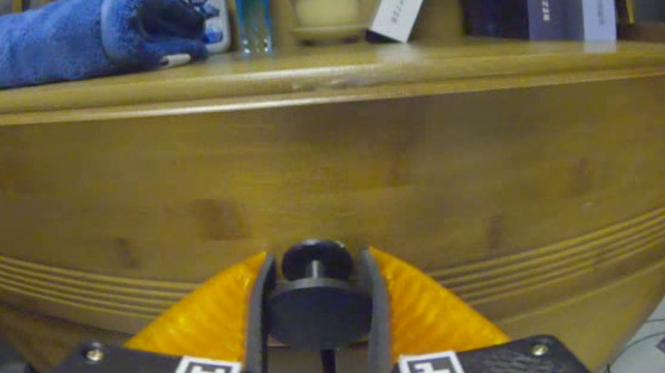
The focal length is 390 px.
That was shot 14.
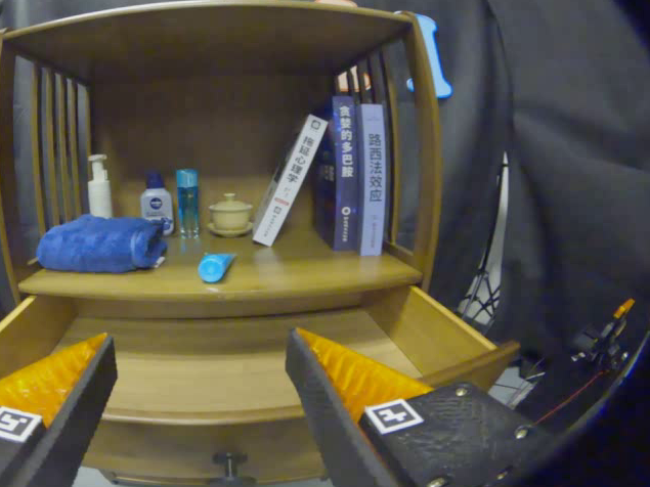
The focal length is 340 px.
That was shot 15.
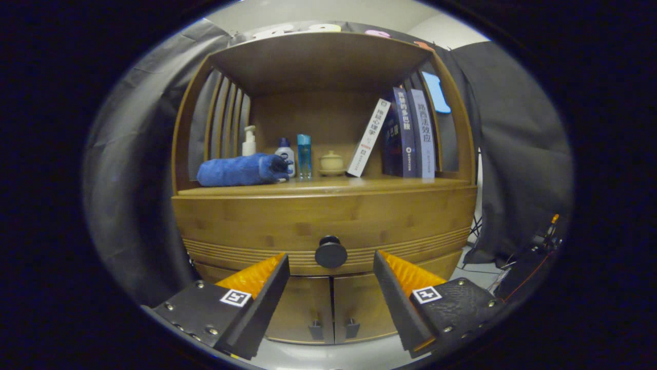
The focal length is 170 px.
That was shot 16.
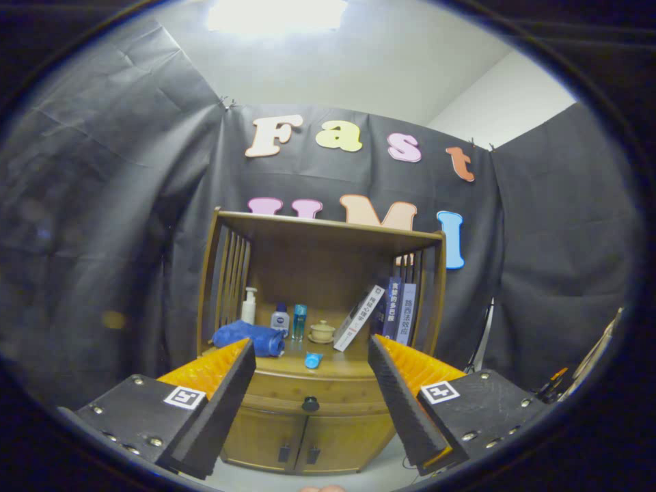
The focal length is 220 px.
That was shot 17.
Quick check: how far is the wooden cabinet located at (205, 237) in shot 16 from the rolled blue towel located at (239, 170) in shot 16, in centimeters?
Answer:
Approximately 14.1cm.
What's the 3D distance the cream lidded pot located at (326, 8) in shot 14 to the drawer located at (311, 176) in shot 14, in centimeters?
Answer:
My estimate is 28.0cm.
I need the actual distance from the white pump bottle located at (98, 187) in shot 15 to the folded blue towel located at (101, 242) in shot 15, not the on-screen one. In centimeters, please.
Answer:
It comes to 20.6cm.
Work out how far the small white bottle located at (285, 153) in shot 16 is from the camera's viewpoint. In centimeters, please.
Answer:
46.9cm.
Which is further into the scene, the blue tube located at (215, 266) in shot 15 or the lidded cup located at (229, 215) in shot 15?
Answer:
Looks like the lidded cup.
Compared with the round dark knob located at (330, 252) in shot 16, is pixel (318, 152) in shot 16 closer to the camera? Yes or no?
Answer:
No
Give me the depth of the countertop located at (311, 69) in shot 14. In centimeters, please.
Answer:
I'd say 13.7cm.
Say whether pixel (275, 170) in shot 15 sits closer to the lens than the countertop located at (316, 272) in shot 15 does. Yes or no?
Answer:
No
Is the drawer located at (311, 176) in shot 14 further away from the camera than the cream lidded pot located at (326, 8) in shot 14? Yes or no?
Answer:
No
